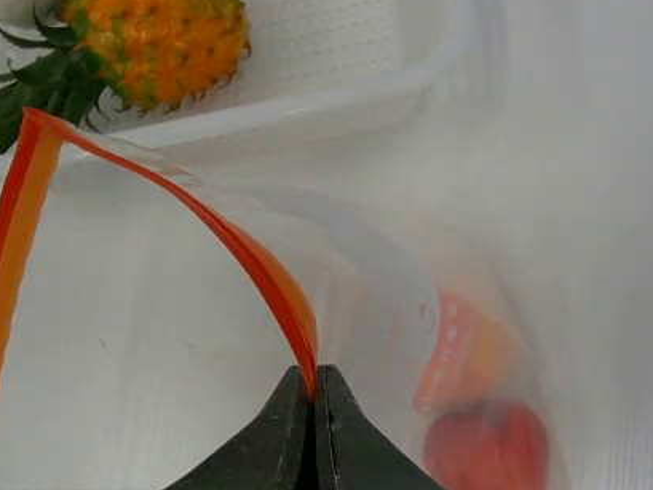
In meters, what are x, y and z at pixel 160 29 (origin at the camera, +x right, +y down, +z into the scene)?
(-0.096, -0.124, 0.369)

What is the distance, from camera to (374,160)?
0.41m

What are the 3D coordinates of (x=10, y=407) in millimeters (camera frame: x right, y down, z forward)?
(-215, 111, 416)

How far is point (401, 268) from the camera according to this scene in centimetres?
38.4

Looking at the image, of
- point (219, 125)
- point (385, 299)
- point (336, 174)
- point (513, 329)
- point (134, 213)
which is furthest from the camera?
point (134, 213)

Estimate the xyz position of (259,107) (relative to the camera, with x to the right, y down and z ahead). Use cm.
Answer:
(-3.4, -7.0, 32.6)

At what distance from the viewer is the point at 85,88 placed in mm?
402

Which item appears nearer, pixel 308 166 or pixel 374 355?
pixel 374 355

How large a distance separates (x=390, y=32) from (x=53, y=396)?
1.098 ft

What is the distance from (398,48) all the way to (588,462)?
28.5cm

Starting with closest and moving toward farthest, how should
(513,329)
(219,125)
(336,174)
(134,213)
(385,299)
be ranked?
(219,125) < (513,329) < (385,299) < (336,174) < (134,213)

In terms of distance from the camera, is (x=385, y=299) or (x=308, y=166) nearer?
(x=385, y=299)

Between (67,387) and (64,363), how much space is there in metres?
0.02

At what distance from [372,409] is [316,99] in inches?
6.95

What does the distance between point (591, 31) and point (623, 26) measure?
0.02 m

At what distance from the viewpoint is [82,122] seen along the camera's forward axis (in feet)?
1.38

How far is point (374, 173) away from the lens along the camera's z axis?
0.41 m

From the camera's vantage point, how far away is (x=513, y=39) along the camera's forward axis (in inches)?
16.39

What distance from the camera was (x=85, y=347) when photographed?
0.42m

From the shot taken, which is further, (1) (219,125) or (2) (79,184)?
(2) (79,184)

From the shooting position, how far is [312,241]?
402 mm

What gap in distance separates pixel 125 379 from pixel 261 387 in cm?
9.4

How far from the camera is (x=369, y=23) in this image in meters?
0.44
